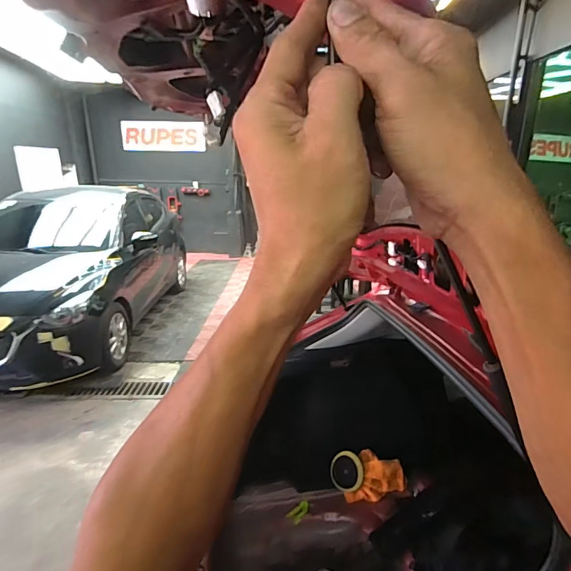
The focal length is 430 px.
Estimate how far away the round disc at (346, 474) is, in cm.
167.1
